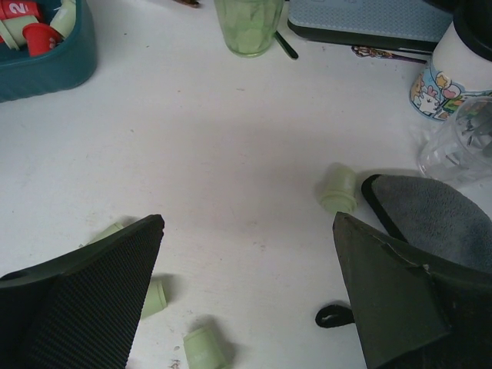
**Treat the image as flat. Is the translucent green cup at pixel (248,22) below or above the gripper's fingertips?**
above

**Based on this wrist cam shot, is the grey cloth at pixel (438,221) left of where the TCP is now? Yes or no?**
no

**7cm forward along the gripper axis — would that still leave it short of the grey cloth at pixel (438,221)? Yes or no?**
no

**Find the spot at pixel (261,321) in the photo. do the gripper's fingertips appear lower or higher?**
higher

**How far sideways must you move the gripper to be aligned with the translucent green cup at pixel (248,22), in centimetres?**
0.6cm right

